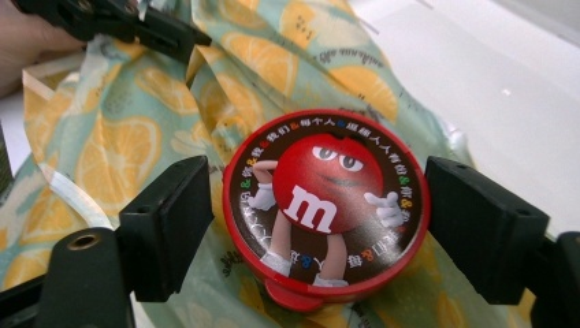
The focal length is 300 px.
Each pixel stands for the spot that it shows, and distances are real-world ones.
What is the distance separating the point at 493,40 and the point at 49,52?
317mm

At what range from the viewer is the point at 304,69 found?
0.138 m

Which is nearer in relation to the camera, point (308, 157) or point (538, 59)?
point (308, 157)

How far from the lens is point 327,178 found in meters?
0.084

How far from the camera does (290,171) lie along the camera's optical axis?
86 mm

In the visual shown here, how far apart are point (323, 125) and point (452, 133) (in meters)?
0.057

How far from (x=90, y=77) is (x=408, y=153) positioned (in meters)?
0.159

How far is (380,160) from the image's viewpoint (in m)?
0.087

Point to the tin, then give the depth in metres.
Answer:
[327,208], 0.080 metres

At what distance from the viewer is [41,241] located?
0.400 ft

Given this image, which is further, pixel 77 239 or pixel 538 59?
pixel 538 59

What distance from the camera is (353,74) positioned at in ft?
0.435

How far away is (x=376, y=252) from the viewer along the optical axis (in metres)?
0.075

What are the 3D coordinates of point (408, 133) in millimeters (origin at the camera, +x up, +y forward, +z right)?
(13, 123, 49)

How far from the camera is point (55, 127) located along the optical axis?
13.8cm

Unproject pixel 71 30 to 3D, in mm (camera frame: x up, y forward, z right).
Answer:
(69, 153, -113)

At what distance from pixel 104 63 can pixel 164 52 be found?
3.3cm

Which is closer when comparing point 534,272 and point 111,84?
point 534,272
